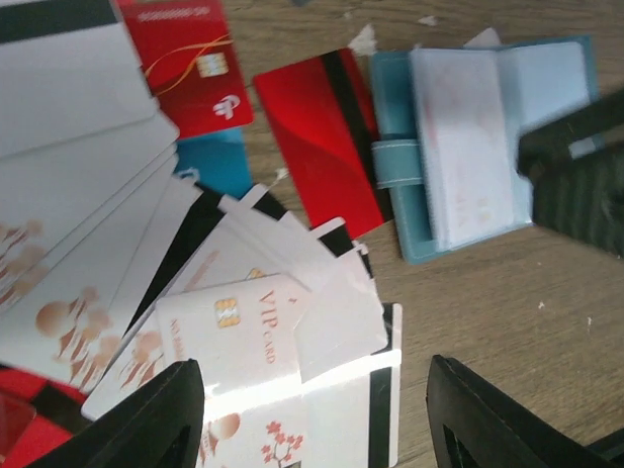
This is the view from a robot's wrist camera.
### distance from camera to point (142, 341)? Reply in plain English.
Maybe 15.2 cm.

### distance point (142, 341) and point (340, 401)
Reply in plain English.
About 9.7 cm apart.

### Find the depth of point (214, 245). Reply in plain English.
Looks like 16.3 cm.

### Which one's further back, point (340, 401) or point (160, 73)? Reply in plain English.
The farther one is point (340, 401).

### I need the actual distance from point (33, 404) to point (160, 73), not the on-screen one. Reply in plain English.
I'd say 13.3 cm.

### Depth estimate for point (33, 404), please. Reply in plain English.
It's 14.1 cm away.

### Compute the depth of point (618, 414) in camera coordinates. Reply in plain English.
Maybe 27.2 cm.

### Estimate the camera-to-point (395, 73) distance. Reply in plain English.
Somewhere near 18.7 cm.

